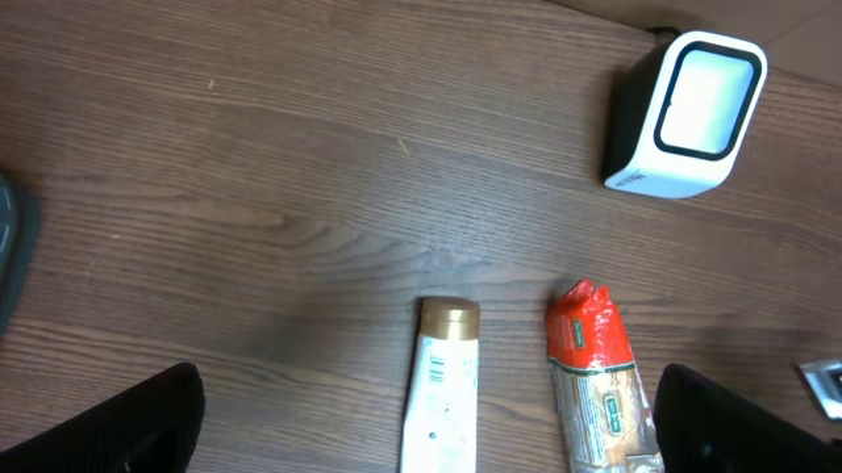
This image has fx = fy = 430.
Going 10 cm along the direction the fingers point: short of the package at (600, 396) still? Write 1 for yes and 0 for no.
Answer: 1
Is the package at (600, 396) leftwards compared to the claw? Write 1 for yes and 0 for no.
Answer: 0
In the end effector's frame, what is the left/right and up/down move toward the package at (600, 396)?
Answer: right by 14.8 cm, down by 20.2 cm
